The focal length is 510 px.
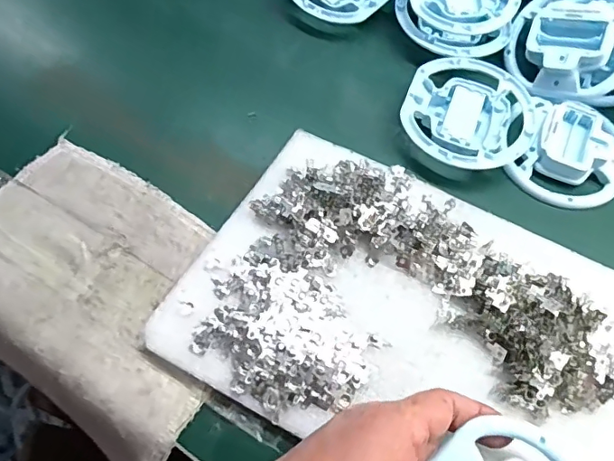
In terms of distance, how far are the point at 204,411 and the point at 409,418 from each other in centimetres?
12.7

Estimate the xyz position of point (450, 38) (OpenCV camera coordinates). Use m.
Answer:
(0.125, -0.166, 0.428)

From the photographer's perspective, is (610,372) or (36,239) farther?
(36,239)

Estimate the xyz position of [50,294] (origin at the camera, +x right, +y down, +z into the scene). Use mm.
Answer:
(-158, 39, 338)

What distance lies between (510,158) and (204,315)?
244 mm

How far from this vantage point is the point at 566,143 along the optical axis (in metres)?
0.38

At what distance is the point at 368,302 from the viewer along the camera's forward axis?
327mm

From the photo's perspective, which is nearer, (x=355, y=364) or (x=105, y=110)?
(x=355, y=364)

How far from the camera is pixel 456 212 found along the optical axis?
0.35 metres

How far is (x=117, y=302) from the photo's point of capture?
0.33m

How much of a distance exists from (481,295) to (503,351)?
0.04 m

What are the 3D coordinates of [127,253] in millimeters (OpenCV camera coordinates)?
(-115, 15, 348)

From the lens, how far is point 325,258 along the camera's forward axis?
0.33 meters

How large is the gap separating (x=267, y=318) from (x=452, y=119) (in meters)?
0.21

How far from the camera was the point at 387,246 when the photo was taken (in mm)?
337

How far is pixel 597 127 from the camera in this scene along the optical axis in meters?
0.37

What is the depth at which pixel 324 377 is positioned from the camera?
0.992 feet

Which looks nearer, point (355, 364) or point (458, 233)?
point (355, 364)

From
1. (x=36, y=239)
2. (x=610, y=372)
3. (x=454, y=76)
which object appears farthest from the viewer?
(x=454, y=76)

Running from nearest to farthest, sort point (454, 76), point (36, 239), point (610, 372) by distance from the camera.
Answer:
1. point (610, 372)
2. point (36, 239)
3. point (454, 76)

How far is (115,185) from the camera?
37.5cm

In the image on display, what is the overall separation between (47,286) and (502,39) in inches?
15.62

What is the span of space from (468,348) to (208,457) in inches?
6.46
